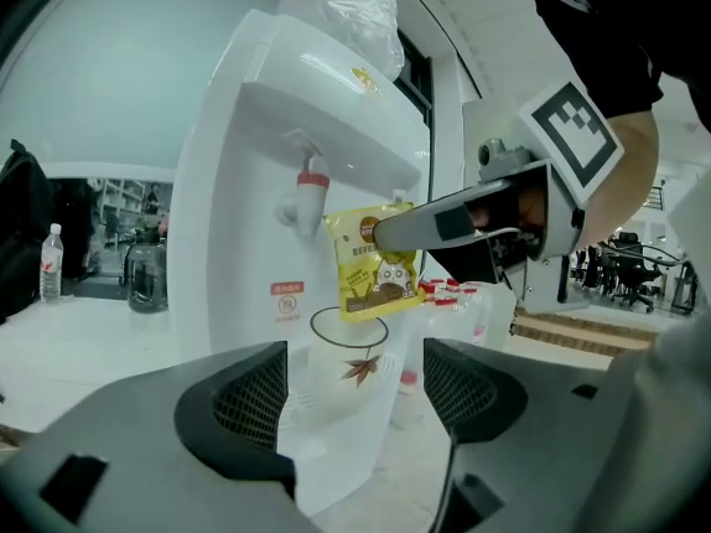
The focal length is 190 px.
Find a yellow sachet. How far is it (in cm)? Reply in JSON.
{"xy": [375, 257], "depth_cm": 17.5}
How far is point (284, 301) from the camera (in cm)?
17.9
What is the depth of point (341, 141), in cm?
18.8
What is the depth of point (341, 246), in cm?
16.6
